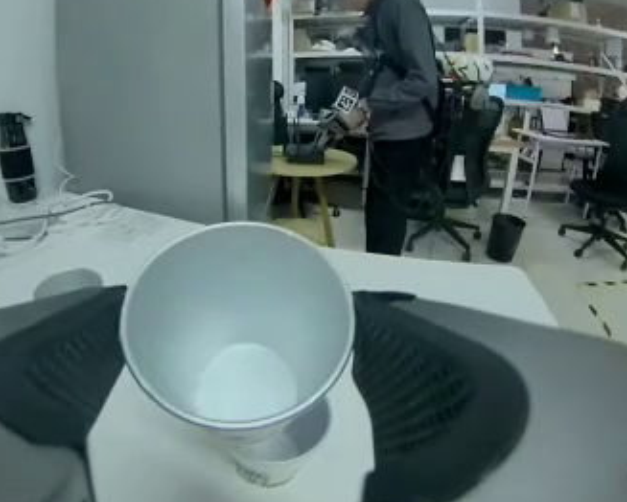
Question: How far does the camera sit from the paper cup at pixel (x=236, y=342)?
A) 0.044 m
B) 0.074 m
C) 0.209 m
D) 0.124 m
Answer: D

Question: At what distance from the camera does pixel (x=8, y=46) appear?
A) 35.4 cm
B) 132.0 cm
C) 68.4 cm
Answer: A

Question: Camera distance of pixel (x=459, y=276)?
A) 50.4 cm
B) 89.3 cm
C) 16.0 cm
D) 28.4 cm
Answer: A

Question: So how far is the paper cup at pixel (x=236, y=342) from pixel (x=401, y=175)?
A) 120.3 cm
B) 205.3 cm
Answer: A

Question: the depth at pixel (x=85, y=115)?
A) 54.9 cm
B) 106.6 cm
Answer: A

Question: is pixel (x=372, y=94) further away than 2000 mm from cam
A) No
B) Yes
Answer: A

